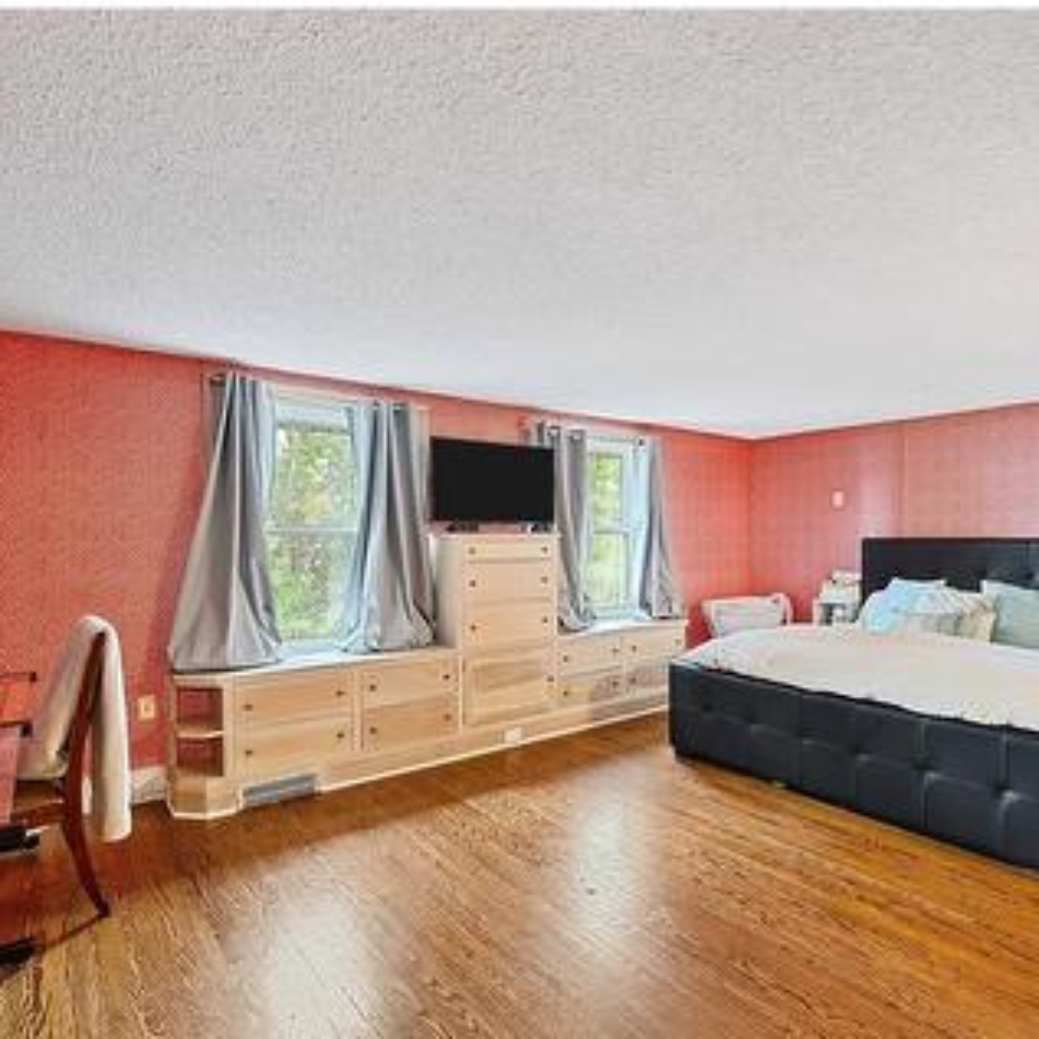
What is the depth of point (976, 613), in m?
3.891
